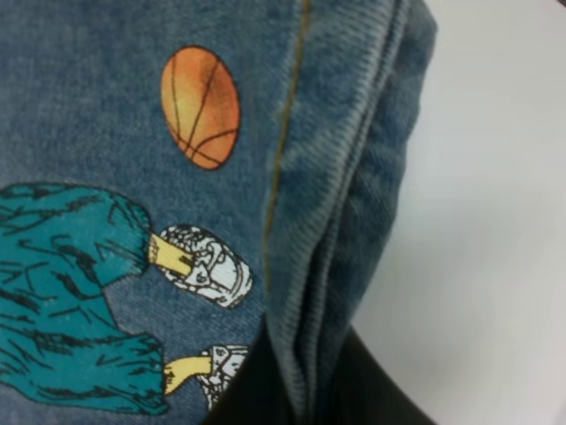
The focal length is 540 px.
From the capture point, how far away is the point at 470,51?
268 millimetres

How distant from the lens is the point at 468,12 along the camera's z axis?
263 millimetres

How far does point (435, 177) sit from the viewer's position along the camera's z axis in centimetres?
28.6

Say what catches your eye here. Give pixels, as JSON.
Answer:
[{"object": "doubled hem", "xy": [337, 177]}]
